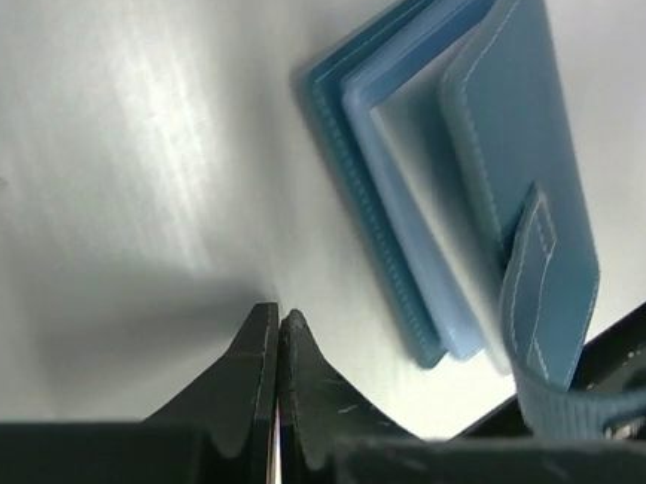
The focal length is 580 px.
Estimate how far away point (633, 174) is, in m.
0.238
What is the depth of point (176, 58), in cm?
12.5
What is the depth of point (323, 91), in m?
0.140
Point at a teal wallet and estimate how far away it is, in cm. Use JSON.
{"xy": [416, 93], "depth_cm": 14.1}
